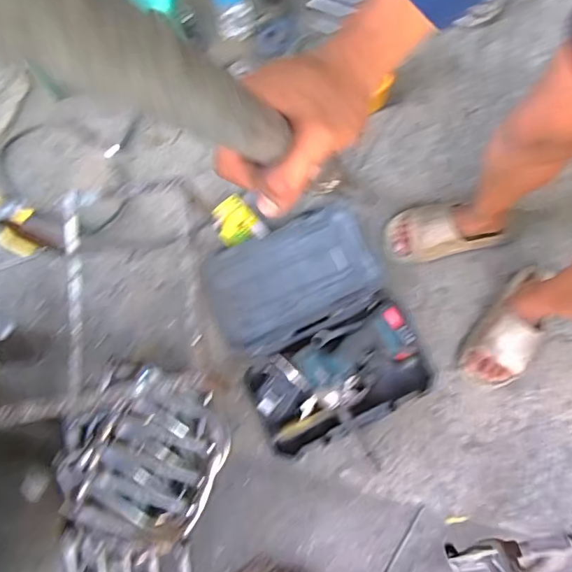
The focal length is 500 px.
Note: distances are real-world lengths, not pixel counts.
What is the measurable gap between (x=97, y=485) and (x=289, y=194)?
33.36 inches

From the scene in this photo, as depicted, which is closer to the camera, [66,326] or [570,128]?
[570,128]

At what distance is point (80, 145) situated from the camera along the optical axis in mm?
1249

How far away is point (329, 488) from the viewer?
1060 mm

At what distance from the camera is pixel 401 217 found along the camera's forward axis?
1150 mm

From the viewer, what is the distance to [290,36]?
128.2 cm

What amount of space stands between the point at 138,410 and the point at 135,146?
639mm

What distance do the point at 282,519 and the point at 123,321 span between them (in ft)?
1.772

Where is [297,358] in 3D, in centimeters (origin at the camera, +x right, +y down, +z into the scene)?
(2.4, 14.4, 101.2)

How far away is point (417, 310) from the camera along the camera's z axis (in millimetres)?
1119

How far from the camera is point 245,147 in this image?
29.1 centimetres

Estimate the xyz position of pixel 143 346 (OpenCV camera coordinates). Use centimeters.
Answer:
(-31.6, 13.2, 112.8)

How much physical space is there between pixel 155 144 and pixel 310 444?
0.796 metres

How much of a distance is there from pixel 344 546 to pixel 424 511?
0.574ft

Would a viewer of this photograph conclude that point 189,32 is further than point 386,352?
Yes

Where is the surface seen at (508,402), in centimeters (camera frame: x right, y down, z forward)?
(47.8, 24.9, 107.6)

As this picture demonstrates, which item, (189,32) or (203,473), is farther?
(189,32)

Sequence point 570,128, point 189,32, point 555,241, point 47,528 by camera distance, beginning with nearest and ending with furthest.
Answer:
point 570,128, point 47,528, point 555,241, point 189,32

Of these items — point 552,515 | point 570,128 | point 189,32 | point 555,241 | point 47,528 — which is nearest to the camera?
point 570,128

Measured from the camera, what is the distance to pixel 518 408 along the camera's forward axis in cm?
107.2

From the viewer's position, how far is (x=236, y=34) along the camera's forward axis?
1.275 metres

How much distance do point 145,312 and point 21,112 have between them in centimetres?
63.2

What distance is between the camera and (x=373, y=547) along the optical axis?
102.5 centimetres
